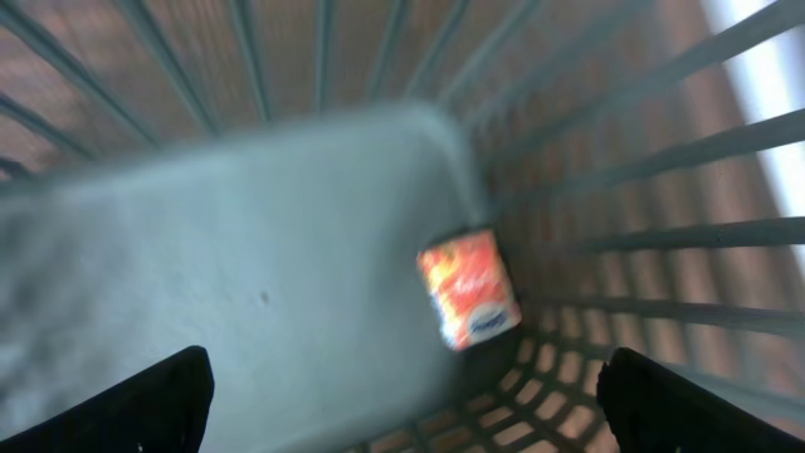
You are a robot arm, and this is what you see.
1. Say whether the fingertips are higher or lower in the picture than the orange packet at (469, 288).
lower
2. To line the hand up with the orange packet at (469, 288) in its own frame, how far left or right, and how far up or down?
right by 4.7 centimetres, down by 9.7 centimetres
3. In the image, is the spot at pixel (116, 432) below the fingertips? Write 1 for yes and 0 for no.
1
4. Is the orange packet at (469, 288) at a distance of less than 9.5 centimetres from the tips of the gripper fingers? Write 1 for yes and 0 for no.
0
